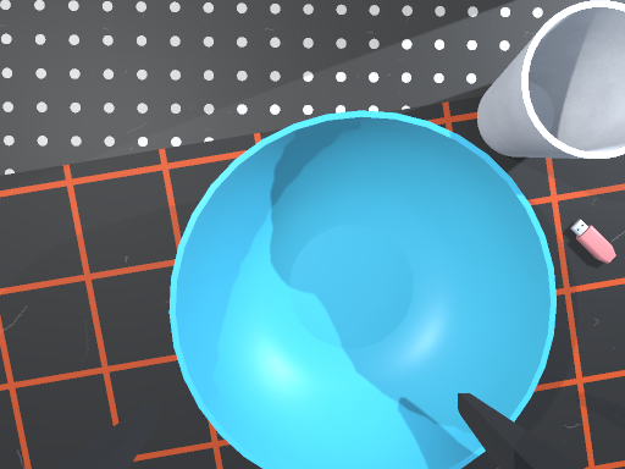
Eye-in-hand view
range to the bowl at (360,296) (mm): 286
the plug at (593,242) depth value (mm): 287
depth reading for the cup at (563,89) (mm): 270
estimated depth of the spot at pixel (297,318) (mm): 286
the spot at pixel (217,17) range from camera (mm): 281
